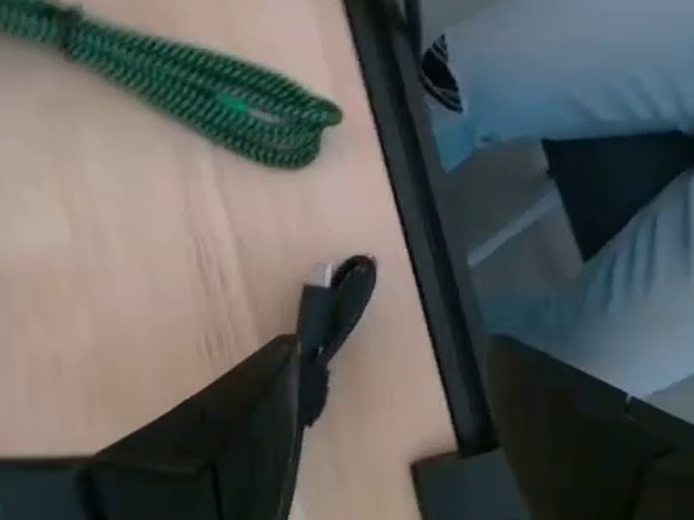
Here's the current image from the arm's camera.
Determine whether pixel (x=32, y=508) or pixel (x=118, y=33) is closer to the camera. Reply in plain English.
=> Pixel (x=32, y=508).
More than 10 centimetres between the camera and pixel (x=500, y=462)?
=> yes
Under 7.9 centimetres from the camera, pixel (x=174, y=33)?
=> no
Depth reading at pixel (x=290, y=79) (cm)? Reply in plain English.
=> Around 17.6 centimetres.
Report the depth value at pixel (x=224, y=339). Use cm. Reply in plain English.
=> It's 16.4 centimetres away.
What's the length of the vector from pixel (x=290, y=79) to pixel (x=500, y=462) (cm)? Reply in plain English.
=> Roughly 15.2 centimetres.
